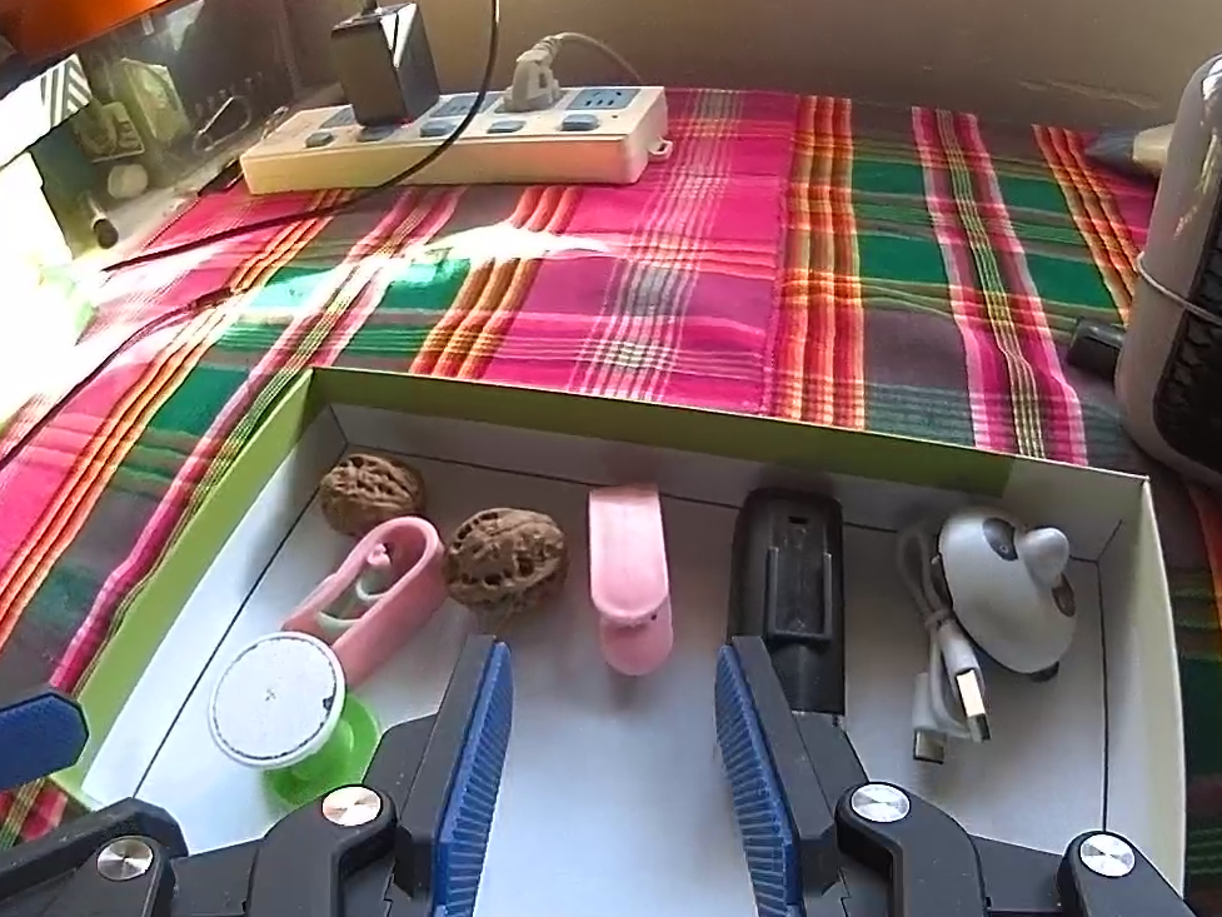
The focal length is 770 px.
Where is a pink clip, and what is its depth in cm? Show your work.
Location: (372, 606)
Endpoints: (343, 563), (415, 631)
Size in the image = √((415 - 343)² + (631 - 563)²) = 99 px
True size ≈ 2.6 cm
Distance from the camera = focal length · true size / size in the image = 770 · 2.6 / 99 = 20.2 cm
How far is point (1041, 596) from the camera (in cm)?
15.7
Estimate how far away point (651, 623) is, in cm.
17.5
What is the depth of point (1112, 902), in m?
0.06
